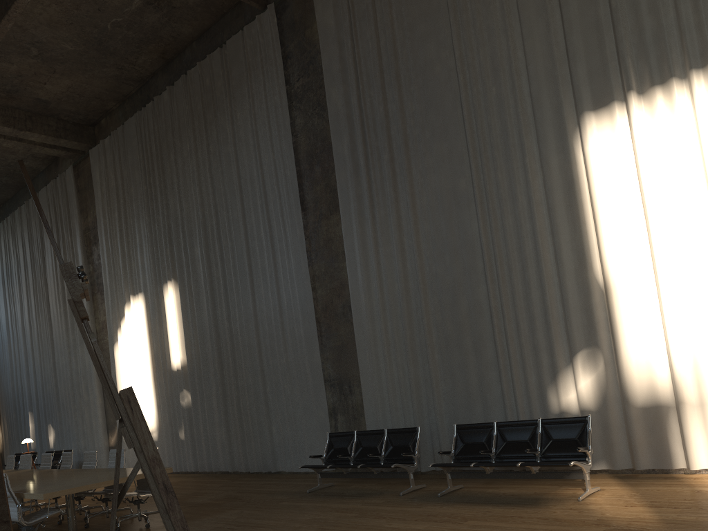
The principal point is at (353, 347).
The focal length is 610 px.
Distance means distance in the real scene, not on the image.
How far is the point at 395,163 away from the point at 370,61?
1750 millimetres

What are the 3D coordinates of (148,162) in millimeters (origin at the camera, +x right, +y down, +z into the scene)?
(-4846, -4354, 14314)

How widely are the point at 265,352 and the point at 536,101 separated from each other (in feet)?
21.3

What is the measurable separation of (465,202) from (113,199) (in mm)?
10541

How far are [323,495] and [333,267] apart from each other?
400cm

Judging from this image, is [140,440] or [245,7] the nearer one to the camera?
[140,440]

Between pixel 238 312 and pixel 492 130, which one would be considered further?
pixel 238 312

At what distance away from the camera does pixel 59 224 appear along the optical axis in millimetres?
17666

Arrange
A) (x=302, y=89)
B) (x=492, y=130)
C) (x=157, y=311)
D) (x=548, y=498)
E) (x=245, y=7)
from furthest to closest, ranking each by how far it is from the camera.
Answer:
(x=157, y=311)
(x=245, y=7)
(x=302, y=89)
(x=492, y=130)
(x=548, y=498)

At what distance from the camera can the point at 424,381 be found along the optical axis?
9251 millimetres

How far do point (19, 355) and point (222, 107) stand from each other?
501 inches

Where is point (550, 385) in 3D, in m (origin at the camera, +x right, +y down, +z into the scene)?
(2.55, 0.49, 7.89)

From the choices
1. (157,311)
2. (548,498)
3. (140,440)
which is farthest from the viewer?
(157,311)

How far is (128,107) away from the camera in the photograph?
15.1 meters

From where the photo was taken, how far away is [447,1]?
8735 millimetres

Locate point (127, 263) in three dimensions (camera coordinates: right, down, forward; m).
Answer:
(-5.61, -2.08, 15.04)

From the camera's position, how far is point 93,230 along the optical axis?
54.7ft

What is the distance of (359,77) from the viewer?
981 centimetres

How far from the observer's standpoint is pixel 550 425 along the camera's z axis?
280 inches

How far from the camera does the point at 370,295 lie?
9.90m

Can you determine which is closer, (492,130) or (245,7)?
(492,130)

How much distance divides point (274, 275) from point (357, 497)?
16.0 ft

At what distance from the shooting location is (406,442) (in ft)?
27.9
